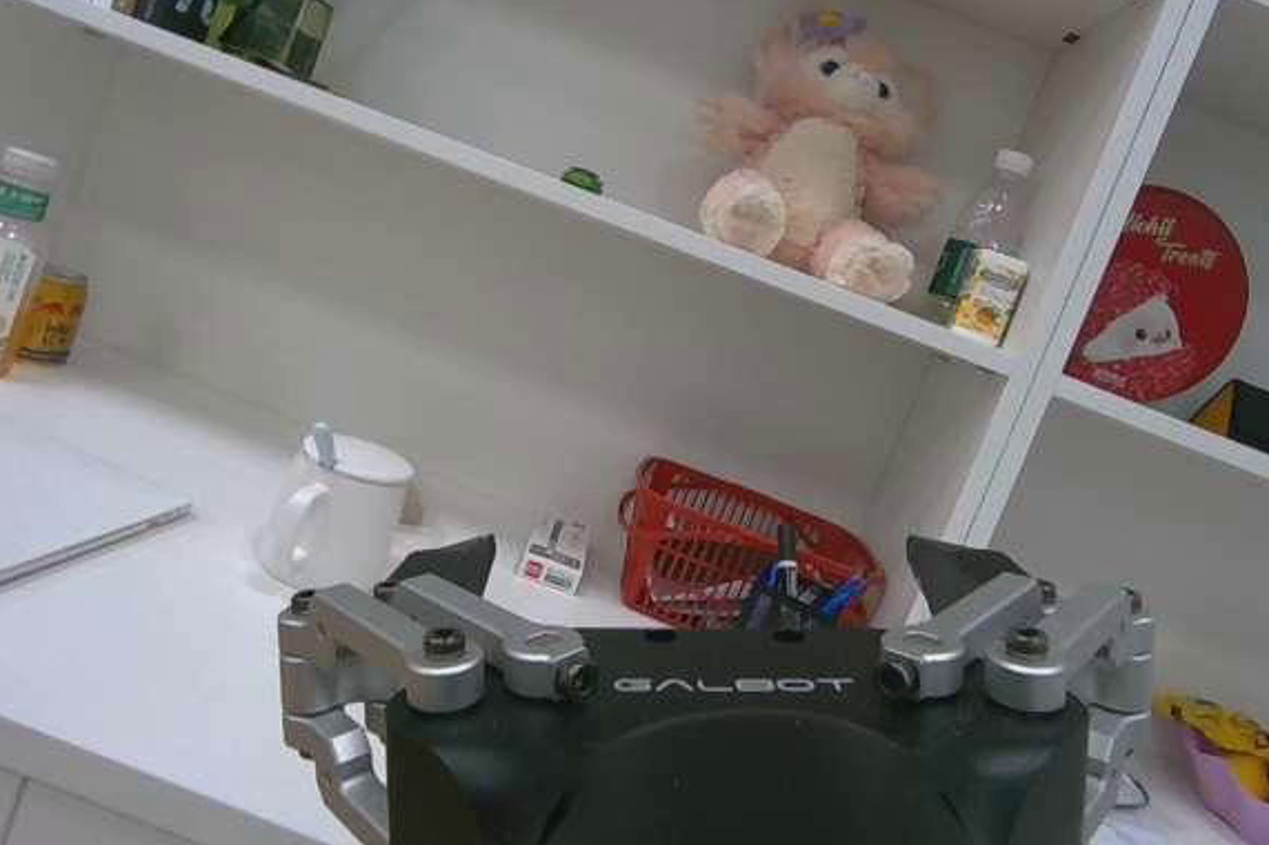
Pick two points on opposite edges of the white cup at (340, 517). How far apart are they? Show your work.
True span ≈ 8.5 cm
Edges: (278, 497), (390, 534)
Span in pixels = sqrt((390 - 278)^2 + (534 - 497)^2) = 118 px
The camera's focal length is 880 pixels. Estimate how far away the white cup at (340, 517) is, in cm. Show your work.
Distance = focal length * true span / span in pixels = 880 * 8.5 / 118 = 63.4 cm
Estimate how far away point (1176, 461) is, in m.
0.942
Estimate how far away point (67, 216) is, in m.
0.973
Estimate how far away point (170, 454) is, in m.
0.769
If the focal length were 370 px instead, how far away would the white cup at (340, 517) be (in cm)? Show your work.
Distance = focal length * true span / span in pixels = 370 * 8.5 / 118 = 26.7 cm
